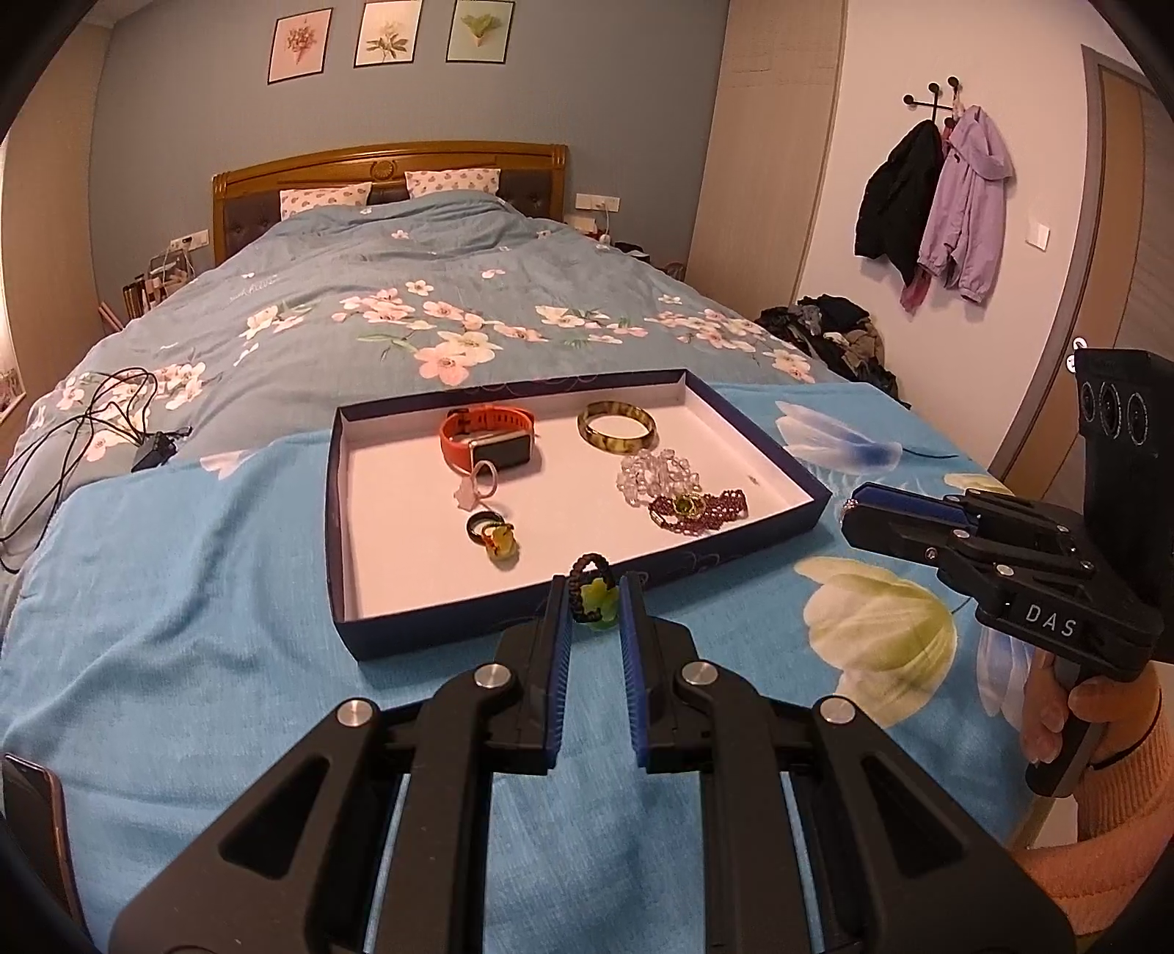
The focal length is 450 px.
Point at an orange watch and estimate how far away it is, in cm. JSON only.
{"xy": [511, 442], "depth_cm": 28.8}
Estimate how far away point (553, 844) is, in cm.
12.6
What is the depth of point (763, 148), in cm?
174.6
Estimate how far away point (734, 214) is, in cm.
208.2
